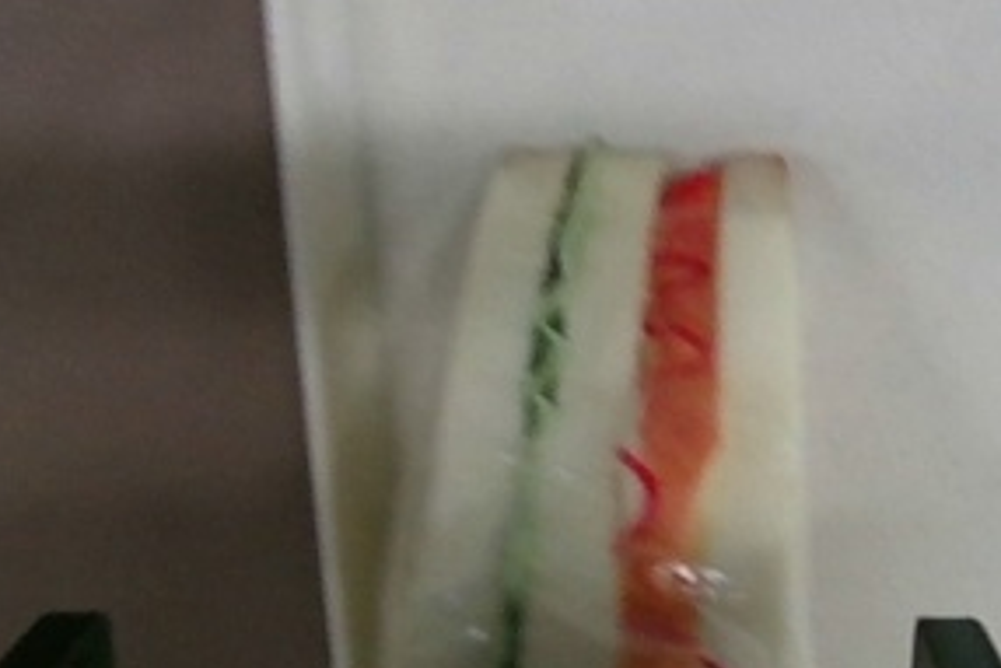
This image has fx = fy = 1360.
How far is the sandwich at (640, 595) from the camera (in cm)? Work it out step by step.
True size ≈ 5.7 cm
Endpoints: (385, 577), (808, 607)
Size in pixels = √((808 − 385)² + (607 − 577)²) = 424 px
Distance from the camera = focal length × true size ÷ size in pixels = 1360 × 5.7 ÷ 424 = 18.3 cm
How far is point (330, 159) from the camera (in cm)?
22.6
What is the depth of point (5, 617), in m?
0.244
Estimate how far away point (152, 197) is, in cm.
23.2
